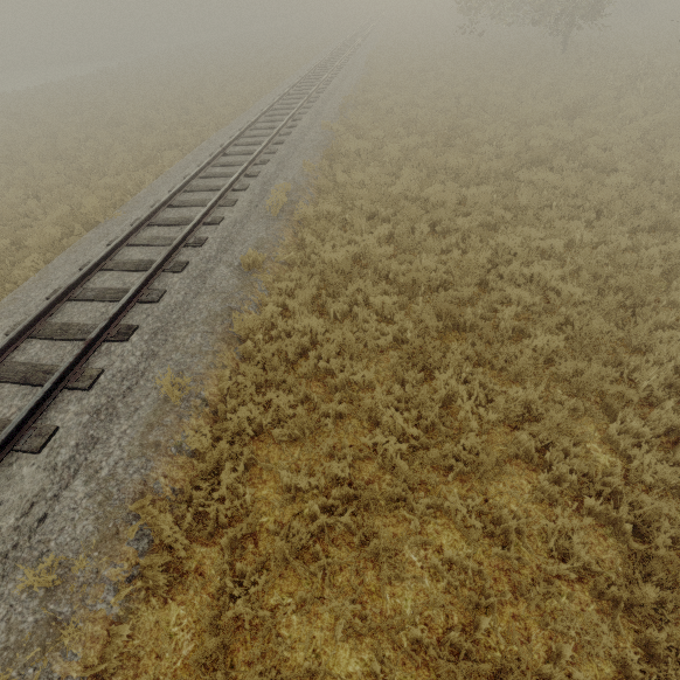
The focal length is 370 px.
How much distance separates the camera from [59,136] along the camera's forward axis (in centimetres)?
1860

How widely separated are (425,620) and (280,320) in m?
5.01

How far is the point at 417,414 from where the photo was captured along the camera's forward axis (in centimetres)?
573

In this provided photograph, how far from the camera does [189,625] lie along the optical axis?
3891 millimetres

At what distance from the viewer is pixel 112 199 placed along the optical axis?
1175 cm

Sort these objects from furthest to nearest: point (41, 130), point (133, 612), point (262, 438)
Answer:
1. point (41, 130)
2. point (262, 438)
3. point (133, 612)

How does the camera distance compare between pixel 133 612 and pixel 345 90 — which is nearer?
pixel 133 612

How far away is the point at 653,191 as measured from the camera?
10.3 meters

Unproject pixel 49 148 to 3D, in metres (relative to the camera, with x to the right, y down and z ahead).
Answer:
(-13.82, -9.06, 17.52)

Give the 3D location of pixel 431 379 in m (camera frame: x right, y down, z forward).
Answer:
(1.50, 0.66, 6.22)

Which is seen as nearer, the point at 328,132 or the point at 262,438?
the point at 262,438

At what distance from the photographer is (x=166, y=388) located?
5191mm

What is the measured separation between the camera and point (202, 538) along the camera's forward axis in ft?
14.9

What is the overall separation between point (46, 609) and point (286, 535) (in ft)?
8.17

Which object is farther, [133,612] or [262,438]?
[262,438]

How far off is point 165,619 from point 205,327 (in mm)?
4338

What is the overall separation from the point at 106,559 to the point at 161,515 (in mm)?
686

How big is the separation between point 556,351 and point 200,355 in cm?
587

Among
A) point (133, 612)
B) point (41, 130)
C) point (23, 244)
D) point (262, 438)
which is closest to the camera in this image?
point (133, 612)

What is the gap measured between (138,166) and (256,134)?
4776 millimetres
